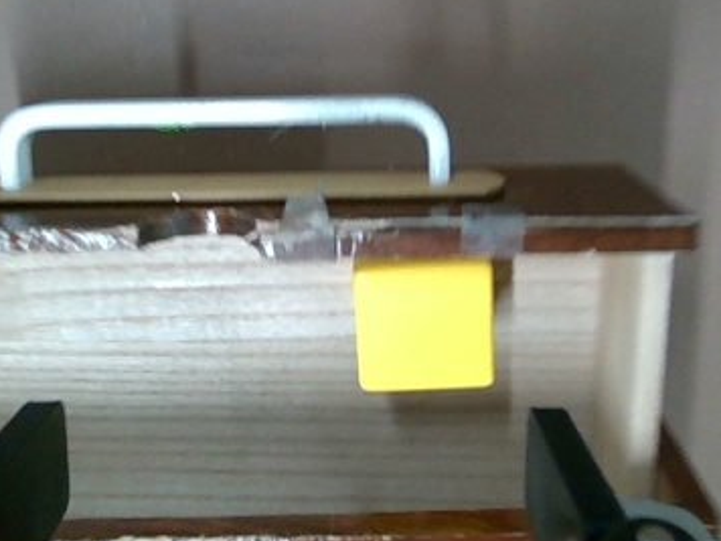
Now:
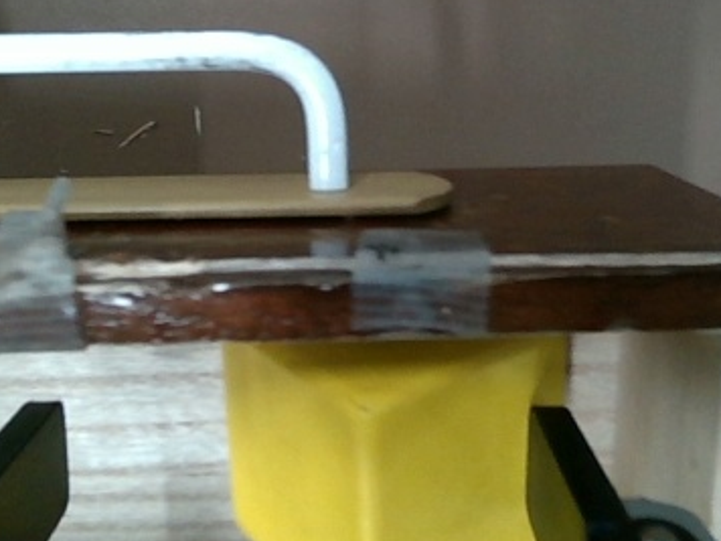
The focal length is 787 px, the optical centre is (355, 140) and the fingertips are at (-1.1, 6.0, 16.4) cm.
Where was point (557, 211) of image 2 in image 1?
[559, 194]
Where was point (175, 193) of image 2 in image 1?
[361, 184]
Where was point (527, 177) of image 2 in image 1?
[545, 172]
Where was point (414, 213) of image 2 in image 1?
[487, 196]
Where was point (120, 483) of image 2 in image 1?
[307, 346]
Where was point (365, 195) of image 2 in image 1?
[460, 185]
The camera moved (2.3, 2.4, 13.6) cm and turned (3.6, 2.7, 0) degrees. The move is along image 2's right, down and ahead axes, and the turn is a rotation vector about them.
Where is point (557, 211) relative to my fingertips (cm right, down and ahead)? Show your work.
In image 1: (559, 194)
Lens distortion: small, but the parallax is too slight for a reliable depth
Depth: about 14.5 cm
Right of the camera = (x - centre x) * depth / focal length = (557 - 355) * 14.5 / 787 = 3.7 cm
Down from the camera = (y - centre y) * depth / focal length = (211 - 140) * 14.5 / 787 = 1.3 cm
Offset = (right, down, depth) - fingertips = (3.7, 1.3, 14.5) - (-1.1, 6.0, 16.4) = (4.8, -4.7, -1.9) cm
Between the fingers? no
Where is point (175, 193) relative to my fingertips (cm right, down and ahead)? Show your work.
In image 1: (361, 184)
Lens distortion: small
With the camera's turn undone = (361, 184) rotated by (-3.6, -2.7, 0) degrees = (324, 234)
Disparity in x = 324 - 175 = 149 px
Pixels from centre = 324 - 355 = -31 px
Depth = (focal length * move right - pixels from centre * move ahead) / disparity = (787 * 2.3 - (-31) * 13.6) / 149 = (1810.1 - (-421.6)) / 149 = 2231.7 / 149 = 15.0 cm
Right of the camera = (x - centre x) * depth / focal length = (175 - 355) * 15.0 / 787 = -3.4 cm
Down from the camera = (y - centre y) * depth / focal length = (193 - 140) * 15.0 / 787 = 1.0 cm
Offset = (right, down, depth) - fingertips = (-3.4, 1.0, 15.0) - (-1.1, 6.0, 16.4) = (-2.3, -5.0, -1.4) cm
Between the fingers? no
